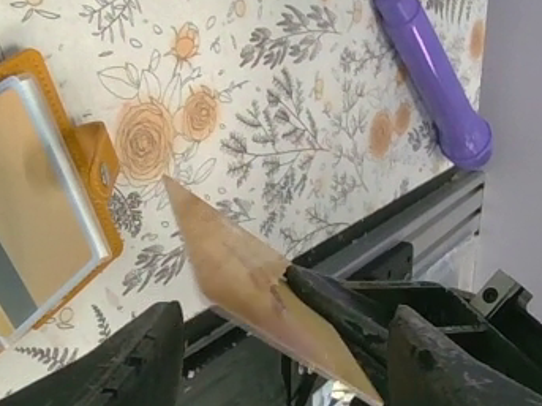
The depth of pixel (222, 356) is 16.4 in.
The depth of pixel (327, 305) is 7.6 in.
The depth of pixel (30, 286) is 11.0 in.
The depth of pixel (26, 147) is 10.5 in.
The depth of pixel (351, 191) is 20.6 in.
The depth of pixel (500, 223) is 30.9 in.
